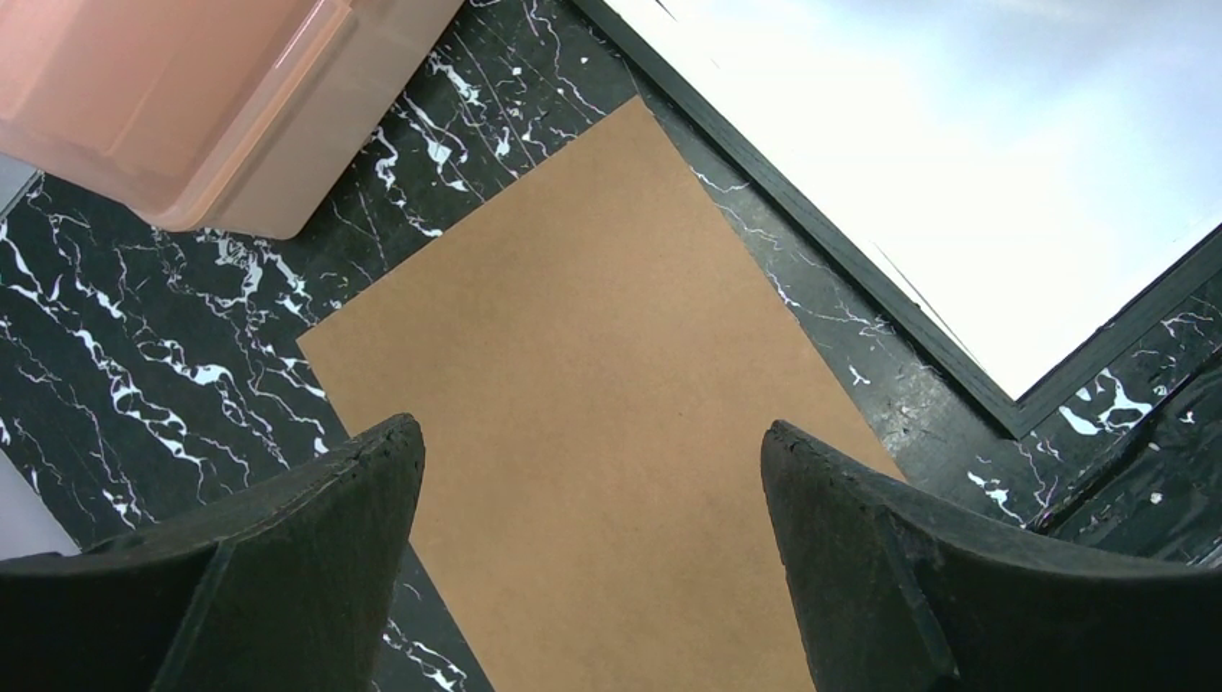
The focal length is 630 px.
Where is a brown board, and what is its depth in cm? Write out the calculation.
Pixel: (582, 339)
Edge pixels: (438, 589), (805, 336)
Apparent span = √((805 − 438)² + (589 − 336)²) = 446 px
Physical span ≈ 30.1 cm
Depth = focal length × physical span / apparent span = 630 × 30.1 / 446 = 42.5 cm
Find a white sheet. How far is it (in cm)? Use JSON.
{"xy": [990, 130], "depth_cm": 38.5}
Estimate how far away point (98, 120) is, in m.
0.295
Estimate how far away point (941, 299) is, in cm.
38.0
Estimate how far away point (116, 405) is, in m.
0.483
